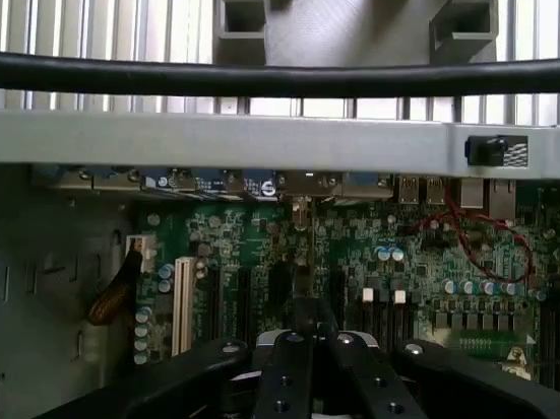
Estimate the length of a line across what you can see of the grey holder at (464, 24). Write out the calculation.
True size ≈ 4.8 cm
Opposite edges: (429, 28), (497, 28)
Size in pixels = 497 − 429 = 68 px
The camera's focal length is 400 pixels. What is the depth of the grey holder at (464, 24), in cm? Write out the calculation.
Depth = focal length × true size ÷ size in pixels = 400 × 4.8 ÷ 68 = 28.2 cm
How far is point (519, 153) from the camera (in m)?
0.12
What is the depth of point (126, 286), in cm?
20.8
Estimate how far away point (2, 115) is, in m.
0.12
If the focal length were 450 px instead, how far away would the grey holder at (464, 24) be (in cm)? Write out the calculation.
Depth = focal length × true size ÷ size in pixels = 450 × 4.8 ÷ 68 = 31.8 cm
